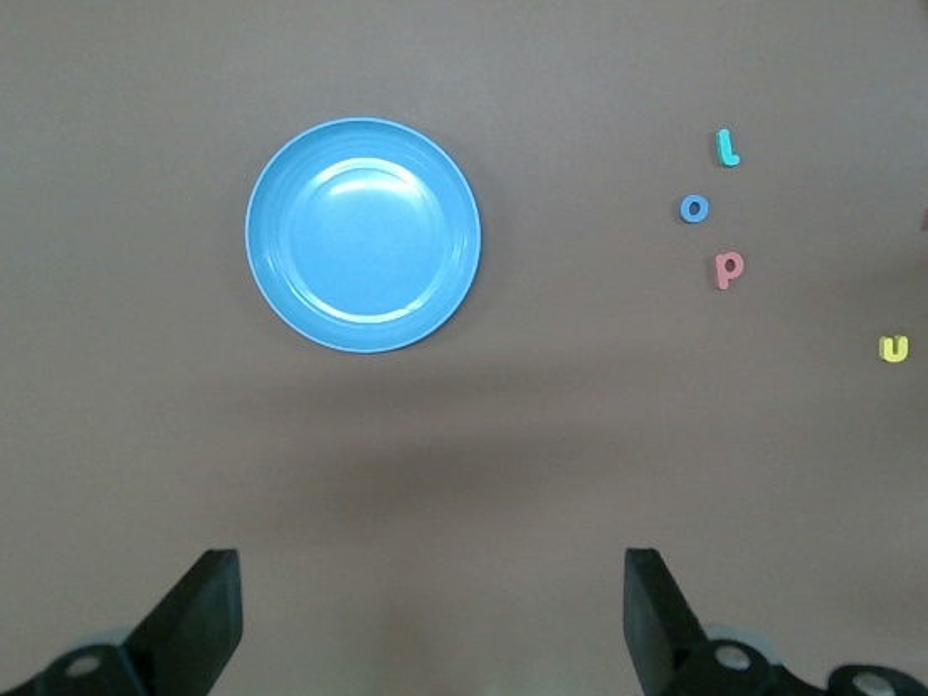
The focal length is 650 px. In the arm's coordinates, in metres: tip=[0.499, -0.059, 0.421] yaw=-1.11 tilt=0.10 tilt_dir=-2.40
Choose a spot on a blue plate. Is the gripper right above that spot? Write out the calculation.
Blue plate: at (363, 232)
Going straight down, the gripper lands at: (450, 301)
Gap right in the picture ≈ -0.074 m
Gap up in the picture ≈ 0.059 m
Picture right, in the arm's axes = (cos(yaw), sin(yaw)) = (cos(-1.11), sin(-1.11)) = (0.445, -0.896)
Picture up, in the arm's axes = (-sin(yaw), cos(yaw)) = (0.896, 0.445)
Move = gap right × picture right + gap up × picture up = -0.074 × (0.445, -0.896) + 0.059 × (0.896, 0.445) = (0.020, 0.093) m
Target = tip + move = (0.499, -0.059) + (0.020, 0.093) = (0.519, 0.034) m
Distance to move = √(0.020² + 0.093²) = 0.095 m
Lined up (within 0.02 m)? 0.095 ≥ 0.02, so no
